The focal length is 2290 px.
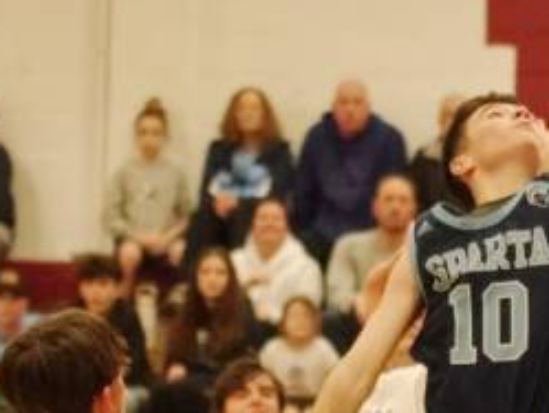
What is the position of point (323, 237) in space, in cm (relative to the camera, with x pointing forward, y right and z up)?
(1369, 29, -18)

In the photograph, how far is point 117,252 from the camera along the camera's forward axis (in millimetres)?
13810

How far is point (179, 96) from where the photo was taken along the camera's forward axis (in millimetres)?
14660

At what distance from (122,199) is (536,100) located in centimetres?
265

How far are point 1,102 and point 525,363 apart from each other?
10.3m

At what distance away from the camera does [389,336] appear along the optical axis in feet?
17.6

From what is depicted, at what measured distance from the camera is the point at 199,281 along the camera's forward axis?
40.5ft

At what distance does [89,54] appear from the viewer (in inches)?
588

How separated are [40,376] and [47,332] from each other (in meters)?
0.09

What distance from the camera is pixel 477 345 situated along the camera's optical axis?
517cm

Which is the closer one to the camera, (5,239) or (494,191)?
(494,191)

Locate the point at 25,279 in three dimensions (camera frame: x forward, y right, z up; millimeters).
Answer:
(14690, -1586, -462)

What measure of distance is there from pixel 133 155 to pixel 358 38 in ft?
5.30

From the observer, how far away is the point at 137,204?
1421 centimetres

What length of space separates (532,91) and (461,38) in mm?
559

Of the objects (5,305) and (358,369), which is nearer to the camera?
(358,369)

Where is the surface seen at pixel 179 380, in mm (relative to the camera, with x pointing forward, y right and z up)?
(12021, -493, -907)

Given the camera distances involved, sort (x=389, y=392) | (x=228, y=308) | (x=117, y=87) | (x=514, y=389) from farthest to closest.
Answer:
(x=117, y=87), (x=228, y=308), (x=389, y=392), (x=514, y=389)

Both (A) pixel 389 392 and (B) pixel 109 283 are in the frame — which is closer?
(A) pixel 389 392

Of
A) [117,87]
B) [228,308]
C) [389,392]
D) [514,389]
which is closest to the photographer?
[514,389]

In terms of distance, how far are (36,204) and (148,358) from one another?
2388 millimetres

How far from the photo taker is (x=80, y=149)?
1487cm

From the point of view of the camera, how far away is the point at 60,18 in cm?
1501
